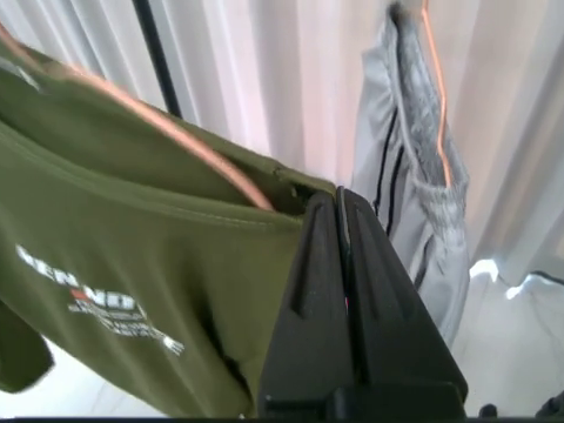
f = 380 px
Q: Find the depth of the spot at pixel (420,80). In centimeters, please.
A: Roughly 33.3 cm from the viewpoint.
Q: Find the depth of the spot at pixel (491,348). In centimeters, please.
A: Roughly 114.9 cm from the viewpoint.
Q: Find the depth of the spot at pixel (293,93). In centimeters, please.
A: Roughly 135.0 cm from the viewpoint.
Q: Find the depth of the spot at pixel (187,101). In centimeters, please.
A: Roughly 161.2 cm from the viewpoint.
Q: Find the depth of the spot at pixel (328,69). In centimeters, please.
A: Roughly 121.1 cm from the viewpoint.
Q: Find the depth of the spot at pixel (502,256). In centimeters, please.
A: Roughly 128.3 cm from the viewpoint.
